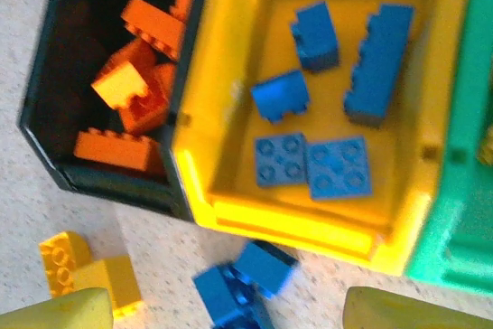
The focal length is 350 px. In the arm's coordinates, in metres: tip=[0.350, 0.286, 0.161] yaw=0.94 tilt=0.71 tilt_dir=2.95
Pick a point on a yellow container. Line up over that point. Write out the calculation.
Yellow container: pixel (245, 43)
Spot straight below the gripper: (306, 263)
Offset right in the image ≈ -0.023 m
Offset up in the image ≈ 0.135 m
Image right, in the arm's axes = (cos(yaw), sin(yaw)) = (cos(0.94), sin(0.94)) = (0.590, 0.808)
Image up, in the arm's axes = (-sin(yaw), cos(yaw)) = (-0.808, 0.590)
Move = offset right × image right + offset up × image up = -0.023 × (0.590, 0.808) + 0.135 × (-0.808, 0.590) = (-0.123, 0.061) m
Target = tip + move = (0.350, 0.286) + (-0.123, 0.061) = (0.227, 0.347) m
Length of the move = √((-0.123)² + 0.061²) = 0.137 m
Lined up before moving (within 0.02 m)? 0.137 ≥ 0.02, so no
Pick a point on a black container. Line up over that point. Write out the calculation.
Black container: pixel (82, 32)
Spot straight below the gripper: (306, 263)
Offset right in the image ≈ -0.141 m
Offset up in the image ≈ 0.164 m
Image right, in the arm's axes = (cos(yaw), sin(yaw)) = (cos(0.94), sin(0.94)) = (0.590, 0.808)
Image up, in the arm's axes = (-sin(yaw), cos(yaw)) = (-0.808, 0.590)
Move = offset right × image right + offset up × image up = -0.141 × (0.590, 0.808) + 0.164 × (-0.808, 0.590) = (-0.216, -0.017) m
Target = tip + move = (0.350, 0.286) + (-0.216, -0.017) = (0.134, 0.269) m
Length of the move = √((-0.216)² + (-0.017)²) = 0.217 m
Lined up before moving (within 0.02 m)? 0.217 ≥ 0.02, so no
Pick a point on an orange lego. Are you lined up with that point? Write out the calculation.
Orange lego: pixel (154, 25)
Spot straight below the gripper: (306, 263)
Offset right in the image ≈ -0.092 m
Offset up in the image ≈ 0.168 m
Image right, in the arm's axes = (cos(yaw), sin(yaw)) = (cos(0.94), sin(0.94)) = (0.590, 0.808)
Image up, in the arm's axes = (-sin(yaw), cos(yaw)) = (-0.808, 0.590)
Move = offset right × image right + offset up × image up = -0.092 × (0.590, 0.808) + 0.168 × (-0.808, 0.590) = (-0.190, 0.025) m
Target = tip + move = (0.350, 0.286) + (-0.190, 0.025) = (0.160, 0.311) m
Length of the move = √((-0.190)² + 0.025²) = 0.192 m
Lined up (within 0.02 m)? 0.192 ≥ 0.02, so no
